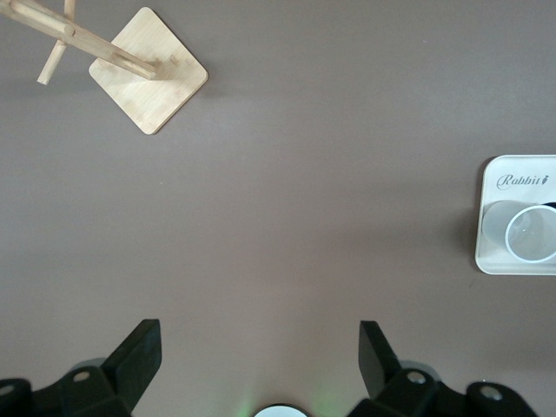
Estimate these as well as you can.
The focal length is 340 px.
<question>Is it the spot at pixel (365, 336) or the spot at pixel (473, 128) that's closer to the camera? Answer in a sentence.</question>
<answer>Looking at the spot at pixel (365, 336) and the spot at pixel (473, 128), the camera sits closer to the spot at pixel (365, 336).</answer>
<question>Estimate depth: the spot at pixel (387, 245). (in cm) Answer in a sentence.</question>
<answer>As far as I can tell, the spot at pixel (387, 245) is 63.8 centimeters from the camera.</answer>
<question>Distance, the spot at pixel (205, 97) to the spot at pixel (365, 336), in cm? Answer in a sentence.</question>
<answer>Taking depth into account, the spot at pixel (205, 97) and the spot at pixel (365, 336) are 56.7 centimeters apart.</answer>
